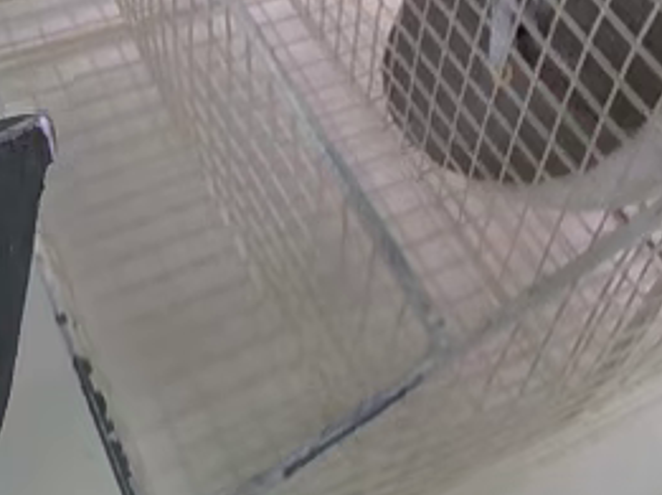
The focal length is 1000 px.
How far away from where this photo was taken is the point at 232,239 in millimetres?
371

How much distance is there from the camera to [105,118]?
39.4 centimetres

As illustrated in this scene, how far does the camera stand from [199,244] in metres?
0.370

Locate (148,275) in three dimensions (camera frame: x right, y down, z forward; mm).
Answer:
(-67, 9, 361)

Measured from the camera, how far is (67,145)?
1.267 ft

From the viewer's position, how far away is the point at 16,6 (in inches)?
16.45

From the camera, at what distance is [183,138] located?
0.393m

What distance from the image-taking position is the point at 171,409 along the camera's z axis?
33.3cm

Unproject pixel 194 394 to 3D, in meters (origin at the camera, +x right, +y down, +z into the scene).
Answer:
(-0.046, 0.048, 0.336)

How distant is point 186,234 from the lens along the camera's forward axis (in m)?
0.371

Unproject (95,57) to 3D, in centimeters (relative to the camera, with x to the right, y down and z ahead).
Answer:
(-10.0, -8.0, 40.8)

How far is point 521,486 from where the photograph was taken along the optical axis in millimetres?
318
